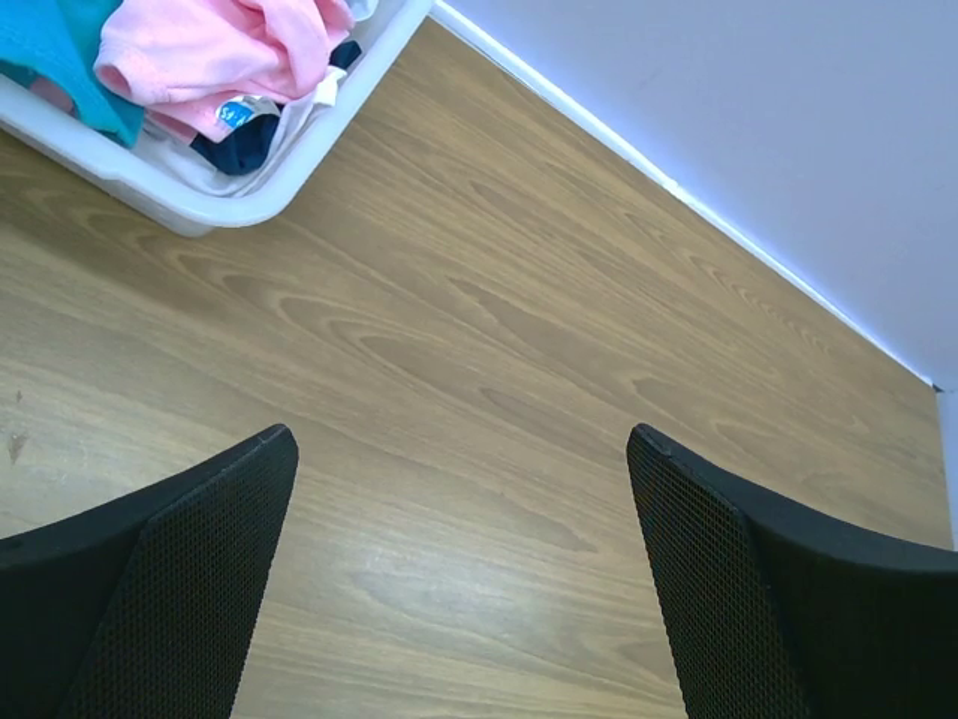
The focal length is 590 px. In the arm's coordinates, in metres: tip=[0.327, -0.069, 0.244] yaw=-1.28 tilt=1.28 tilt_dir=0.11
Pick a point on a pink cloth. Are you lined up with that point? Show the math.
Pink cloth: pixel (174, 56)
Where the gripper would land if it went straight down: (265, 520)
Offset right in the picture ~ -0.087 m
Offset up in the picture ~ 0.181 m
Picture right, in the arm's axes = (cos(yaw), sin(yaw)) = (cos(-1.28), sin(-1.28)) = (0.287, -0.958)
Picture up, in the arm's axes = (-sin(yaw), cos(yaw)) = (0.958, 0.287)
Move = offset right * picture right + offset up * picture up = -0.087 * (0.287, -0.958) + 0.181 * (0.958, 0.287) = (0.148, 0.135) m
Goal = tip + move = (0.327, -0.069) + (0.148, 0.135) = (0.475, 0.066) m
Distance to move = sqrt(0.148**2 + 0.135**2) = 0.200 m
Lined up (within 0.02 m)? 0.200 >= 0.02, so no
